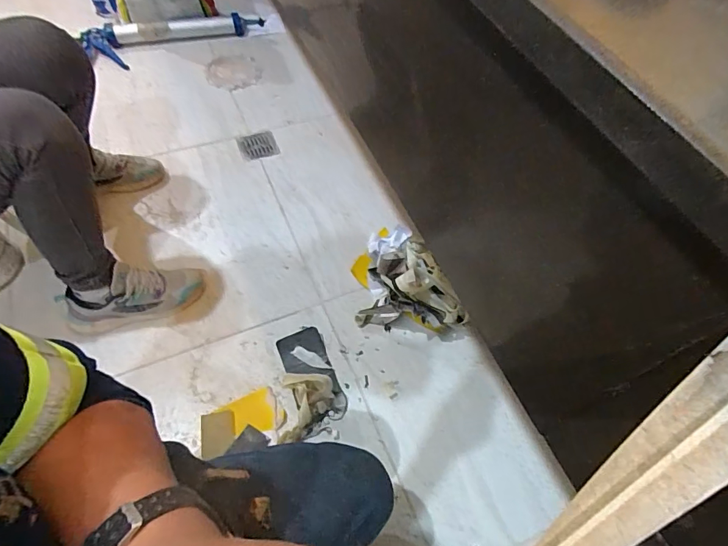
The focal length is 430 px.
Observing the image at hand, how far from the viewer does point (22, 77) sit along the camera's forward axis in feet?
2.610

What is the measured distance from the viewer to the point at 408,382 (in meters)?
0.908

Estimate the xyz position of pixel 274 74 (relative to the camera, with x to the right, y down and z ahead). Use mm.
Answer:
(-283, -642, 1450)

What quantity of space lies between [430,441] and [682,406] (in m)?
0.773

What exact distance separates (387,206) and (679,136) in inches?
42.14

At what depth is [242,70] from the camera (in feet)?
4.723

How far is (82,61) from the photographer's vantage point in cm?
82.2

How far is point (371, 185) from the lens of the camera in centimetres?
121.9

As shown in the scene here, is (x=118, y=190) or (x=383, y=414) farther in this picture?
(x=118, y=190)

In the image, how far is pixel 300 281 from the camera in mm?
1039

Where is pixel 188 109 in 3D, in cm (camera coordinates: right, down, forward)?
(-51.5, -48.4, 135.3)

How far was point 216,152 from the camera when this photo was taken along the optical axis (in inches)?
49.10

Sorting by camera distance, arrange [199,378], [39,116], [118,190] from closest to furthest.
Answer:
1. [39,116]
2. [199,378]
3. [118,190]

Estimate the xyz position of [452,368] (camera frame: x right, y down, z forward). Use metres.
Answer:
(0.193, 0.209, 0.919)

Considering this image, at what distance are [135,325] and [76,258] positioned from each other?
215 millimetres

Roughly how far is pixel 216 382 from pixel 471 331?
55.3 cm

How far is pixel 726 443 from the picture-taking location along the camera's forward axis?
0.121 m

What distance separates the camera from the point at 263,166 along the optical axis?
1.238 metres

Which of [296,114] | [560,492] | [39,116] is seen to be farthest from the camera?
[296,114]

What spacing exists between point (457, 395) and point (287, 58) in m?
1.232

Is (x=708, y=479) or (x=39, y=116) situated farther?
(x=39, y=116)

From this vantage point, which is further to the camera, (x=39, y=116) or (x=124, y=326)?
(x=124, y=326)
